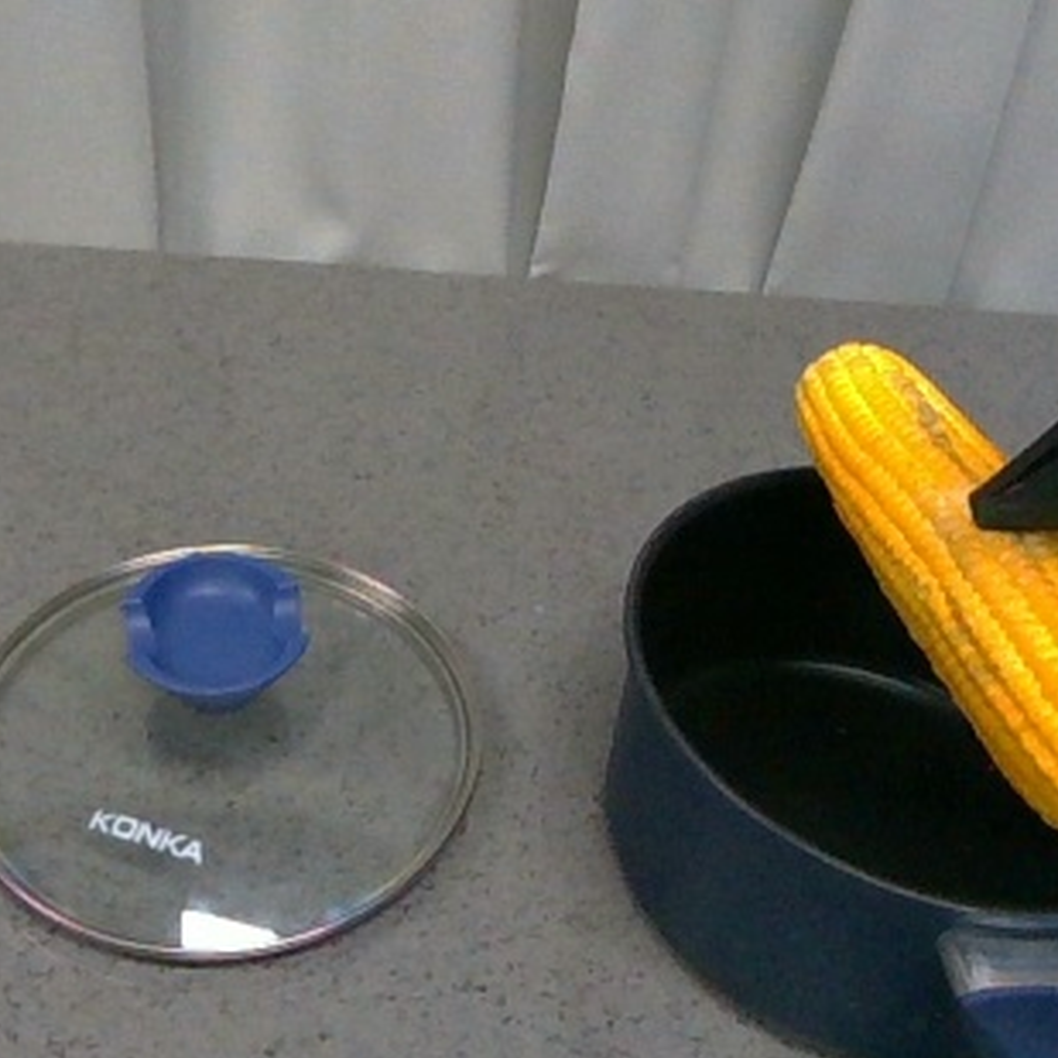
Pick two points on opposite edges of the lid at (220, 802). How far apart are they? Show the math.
Actual size ~ 12.4 cm
Opposite edges: (220, 549), (220, 960)
Size in the image = 960 - 549 = 411 px
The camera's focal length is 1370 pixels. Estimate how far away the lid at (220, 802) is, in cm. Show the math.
Distance from the camera = focal length * actual size / size in the image = 1370 * 12.4 / 411 = 41.3 cm
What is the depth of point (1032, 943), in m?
0.315
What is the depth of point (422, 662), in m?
0.484
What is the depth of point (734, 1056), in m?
0.368
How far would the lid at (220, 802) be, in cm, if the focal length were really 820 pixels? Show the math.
Distance from the camera = focal length * actual size / size in the image = 820 * 12.4 / 411 = 24.7 cm
